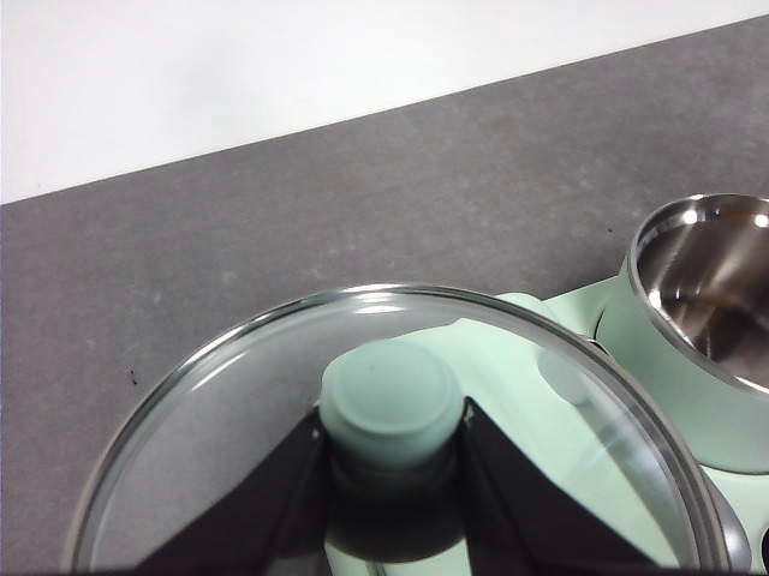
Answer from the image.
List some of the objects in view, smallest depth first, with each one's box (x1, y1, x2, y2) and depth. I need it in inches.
green metal pot: [597, 194, 769, 474]; 16.1 in
mint green stove: [500, 278, 769, 574]; 16.7 in

